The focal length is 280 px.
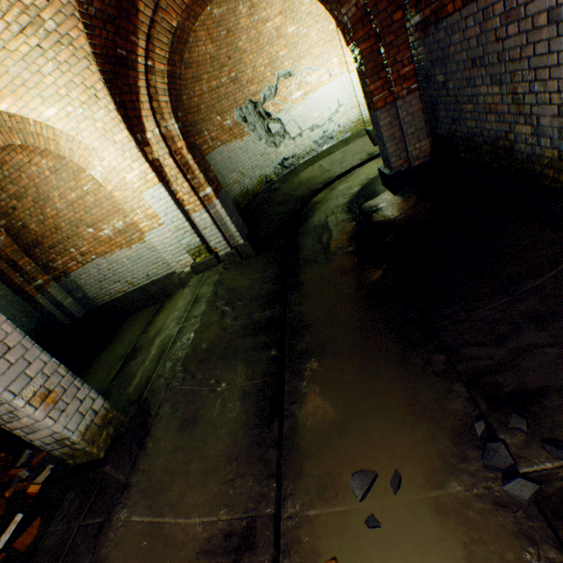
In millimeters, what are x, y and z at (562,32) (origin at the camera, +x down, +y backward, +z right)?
(-1744, -1976, 1972)

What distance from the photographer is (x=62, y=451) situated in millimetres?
2533

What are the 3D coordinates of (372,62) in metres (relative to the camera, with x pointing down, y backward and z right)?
(-3.37, -4.34, 1.40)

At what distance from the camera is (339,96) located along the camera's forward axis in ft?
28.9

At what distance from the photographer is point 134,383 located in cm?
379

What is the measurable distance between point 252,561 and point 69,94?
586 centimetres

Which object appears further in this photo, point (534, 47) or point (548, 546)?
point (534, 47)

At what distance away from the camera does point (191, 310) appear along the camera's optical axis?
477 centimetres

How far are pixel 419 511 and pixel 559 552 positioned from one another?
0.67 meters

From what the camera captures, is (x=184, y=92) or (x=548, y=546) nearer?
(x=548, y=546)

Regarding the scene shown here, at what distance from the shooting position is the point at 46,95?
4.02 meters

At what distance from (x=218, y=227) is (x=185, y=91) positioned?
11.3ft

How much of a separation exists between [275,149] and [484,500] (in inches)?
364

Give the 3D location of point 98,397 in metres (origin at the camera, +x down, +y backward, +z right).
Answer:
(1.12, -2.72, -1.77)

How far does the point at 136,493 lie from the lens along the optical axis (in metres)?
2.43

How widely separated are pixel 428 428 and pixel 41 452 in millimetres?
5545

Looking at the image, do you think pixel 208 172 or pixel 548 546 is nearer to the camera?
pixel 548 546

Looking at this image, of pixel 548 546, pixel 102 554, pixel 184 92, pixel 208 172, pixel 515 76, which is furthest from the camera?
pixel 184 92

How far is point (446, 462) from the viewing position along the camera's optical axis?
197 centimetres

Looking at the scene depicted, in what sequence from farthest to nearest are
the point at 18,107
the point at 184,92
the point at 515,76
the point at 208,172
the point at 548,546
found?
the point at 184,92 → the point at 208,172 → the point at 18,107 → the point at 515,76 → the point at 548,546

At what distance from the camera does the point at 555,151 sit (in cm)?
244

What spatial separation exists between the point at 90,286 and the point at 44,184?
2521mm

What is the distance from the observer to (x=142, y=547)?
84.5 inches
